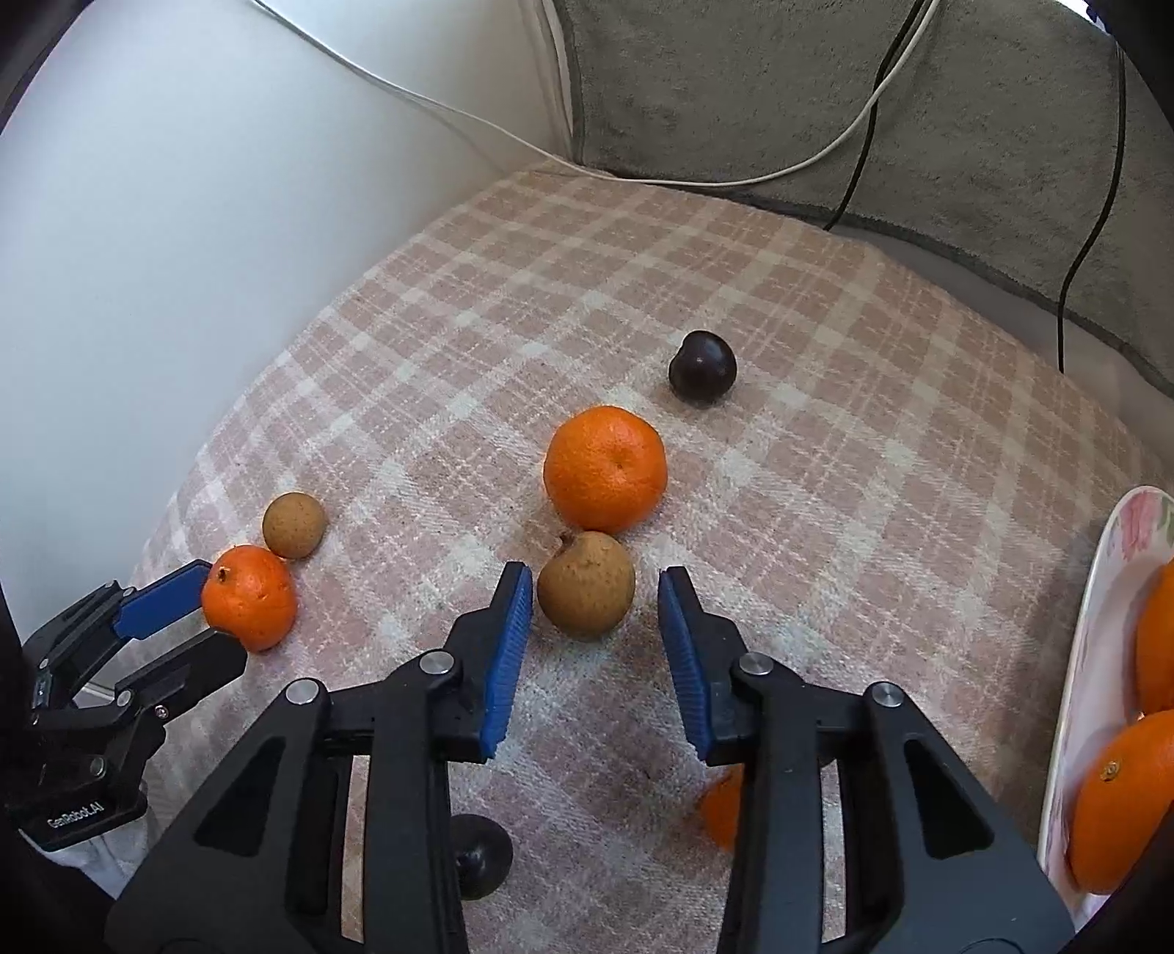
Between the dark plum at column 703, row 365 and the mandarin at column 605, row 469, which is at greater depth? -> The dark plum.
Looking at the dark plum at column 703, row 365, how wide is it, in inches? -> Approximately 0.9 in.
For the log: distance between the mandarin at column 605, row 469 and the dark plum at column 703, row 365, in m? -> Approximately 0.058 m.
